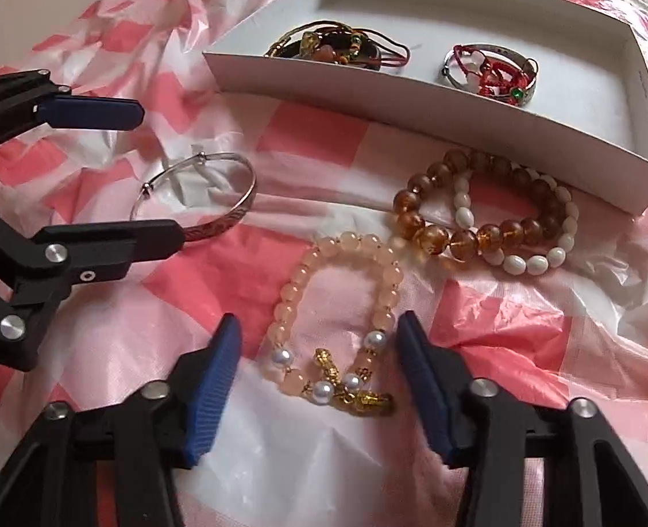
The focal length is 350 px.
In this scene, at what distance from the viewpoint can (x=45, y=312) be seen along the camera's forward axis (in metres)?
0.08

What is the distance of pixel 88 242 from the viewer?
0.319ft

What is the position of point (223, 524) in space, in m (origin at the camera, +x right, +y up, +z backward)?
(-0.025, -0.067, -0.069)

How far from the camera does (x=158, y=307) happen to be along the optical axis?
12.4cm

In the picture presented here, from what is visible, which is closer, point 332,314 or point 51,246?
point 51,246

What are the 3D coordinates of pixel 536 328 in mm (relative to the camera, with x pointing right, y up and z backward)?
(76, -25, -109)

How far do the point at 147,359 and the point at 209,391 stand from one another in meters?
0.04

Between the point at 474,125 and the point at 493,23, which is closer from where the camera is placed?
the point at 474,125

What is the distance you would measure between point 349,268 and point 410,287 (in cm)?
2.4

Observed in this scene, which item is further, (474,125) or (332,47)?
(332,47)

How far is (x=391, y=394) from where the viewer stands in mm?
102

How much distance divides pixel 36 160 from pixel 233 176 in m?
0.18

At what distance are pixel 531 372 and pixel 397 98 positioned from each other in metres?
0.14

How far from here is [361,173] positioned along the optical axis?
0.16m

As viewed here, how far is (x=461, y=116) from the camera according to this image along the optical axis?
0.15 meters

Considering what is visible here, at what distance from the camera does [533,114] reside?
0.12 metres

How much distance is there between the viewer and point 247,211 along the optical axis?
0.16 metres
